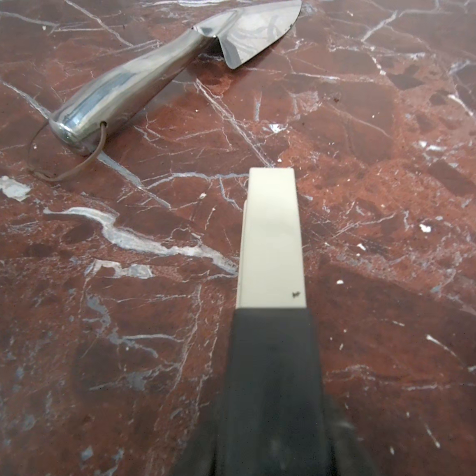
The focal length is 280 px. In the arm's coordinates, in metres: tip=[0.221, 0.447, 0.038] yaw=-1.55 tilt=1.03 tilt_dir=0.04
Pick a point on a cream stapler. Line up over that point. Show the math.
Cream stapler: at (271, 239)
Going straight down, the gripper lands at: (266, 407)
Gap right in the image ≈ 0.003 m
Gap up in the image ≈ 0.055 m
Image right, in the arm's axes = (cos(yaw), sin(yaw)) = (cos(-1.55), sin(-1.55)) = (0.021, -1.000)
Image up, in the arm's axes = (-sin(yaw), cos(yaw)) = (1.000, 0.021)
Move = gap right · image right + gap up · image up = 0.003 · (0.021, -1.000) + 0.055 · (1.000, 0.021) = (0.055, -0.002) m
New position = tip + move = (0.221, 0.447) + (0.055, -0.002) = (0.276, 0.445) m
Distance to move = √(0.055² + (-0.002)²) = 0.055 m
Lined up before the move (within 0.02 m)? 0.055 ≥ 0.02, so no
